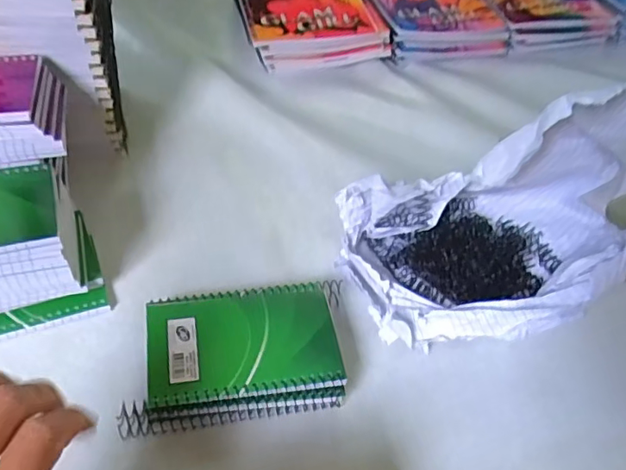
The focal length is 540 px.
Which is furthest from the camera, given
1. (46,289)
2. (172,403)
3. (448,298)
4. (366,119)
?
(366,119)

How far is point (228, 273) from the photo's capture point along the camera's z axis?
0.454 metres

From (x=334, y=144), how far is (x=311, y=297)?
0.764 ft

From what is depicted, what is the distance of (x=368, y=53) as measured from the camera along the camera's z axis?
0.679 meters

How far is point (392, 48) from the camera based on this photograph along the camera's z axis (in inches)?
27.19

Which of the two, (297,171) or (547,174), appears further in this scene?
(297,171)

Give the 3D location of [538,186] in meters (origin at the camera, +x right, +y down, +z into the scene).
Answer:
(0.198, -0.041, 0.482)

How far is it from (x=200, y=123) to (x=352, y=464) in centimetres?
39.0

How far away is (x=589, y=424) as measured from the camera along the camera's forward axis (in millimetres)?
386

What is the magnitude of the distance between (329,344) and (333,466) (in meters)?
0.081

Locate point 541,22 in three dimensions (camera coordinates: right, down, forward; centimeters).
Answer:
(29.6, -27.2, 72.9)

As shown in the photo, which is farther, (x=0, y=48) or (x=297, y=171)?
(x=297, y=171)

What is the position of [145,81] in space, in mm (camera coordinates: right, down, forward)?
(-187, -169, 624)

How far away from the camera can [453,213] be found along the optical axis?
19.94 inches

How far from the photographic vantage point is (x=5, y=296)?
37.8cm

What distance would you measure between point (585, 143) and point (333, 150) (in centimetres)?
23.9

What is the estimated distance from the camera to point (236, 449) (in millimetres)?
342

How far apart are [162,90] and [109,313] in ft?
0.982

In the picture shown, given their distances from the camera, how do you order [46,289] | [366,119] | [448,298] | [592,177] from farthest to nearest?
[366,119]
[592,177]
[448,298]
[46,289]

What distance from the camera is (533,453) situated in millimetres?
367

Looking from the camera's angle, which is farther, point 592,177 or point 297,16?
point 297,16

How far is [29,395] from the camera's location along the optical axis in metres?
0.229

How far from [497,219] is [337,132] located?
0.203 meters
